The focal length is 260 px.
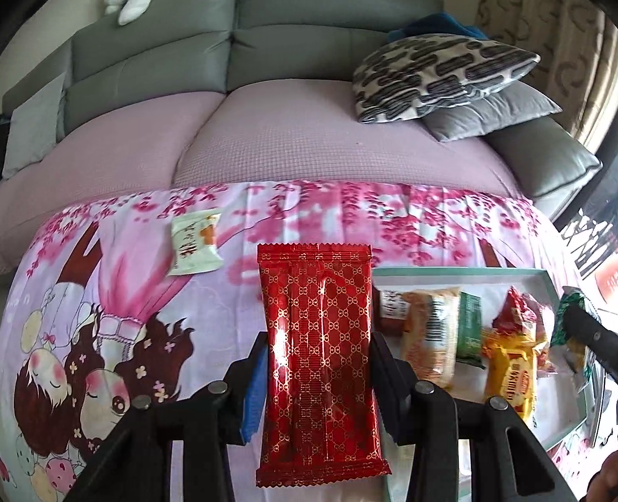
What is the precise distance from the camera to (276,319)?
11.5cm

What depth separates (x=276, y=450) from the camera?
85 millimetres

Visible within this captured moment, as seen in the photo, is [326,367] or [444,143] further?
[444,143]

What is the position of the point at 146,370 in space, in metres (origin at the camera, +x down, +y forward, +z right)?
(0.112, 0.197, -0.161)

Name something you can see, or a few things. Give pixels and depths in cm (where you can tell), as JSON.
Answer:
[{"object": "cartoon cloth", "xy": [108, 320], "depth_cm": 22.0}, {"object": "red patterned snack pack", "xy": [319, 362], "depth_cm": 10.5}, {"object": "green-rimmed tray", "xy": [458, 271], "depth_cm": 25.5}, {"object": "pale green snack packet", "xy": [195, 246], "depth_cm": 26.6}, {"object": "grey sofa", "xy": [276, 46]}]

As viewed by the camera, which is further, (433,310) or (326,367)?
(433,310)

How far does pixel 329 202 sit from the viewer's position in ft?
1.110

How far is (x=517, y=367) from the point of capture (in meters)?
0.144

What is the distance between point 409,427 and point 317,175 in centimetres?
36.8

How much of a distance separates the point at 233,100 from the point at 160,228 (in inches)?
19.78

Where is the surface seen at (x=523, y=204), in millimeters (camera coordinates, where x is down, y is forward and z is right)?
(-109, 394, 441)

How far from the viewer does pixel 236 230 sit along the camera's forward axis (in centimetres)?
30.3

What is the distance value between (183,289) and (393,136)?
44.1 cm

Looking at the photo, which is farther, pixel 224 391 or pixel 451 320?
pixel 451 320

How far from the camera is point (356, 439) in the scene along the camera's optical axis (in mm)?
87

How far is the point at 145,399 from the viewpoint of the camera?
6.4 centimetres

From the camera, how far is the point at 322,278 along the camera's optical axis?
0.404 feet

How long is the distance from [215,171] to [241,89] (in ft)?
1.568
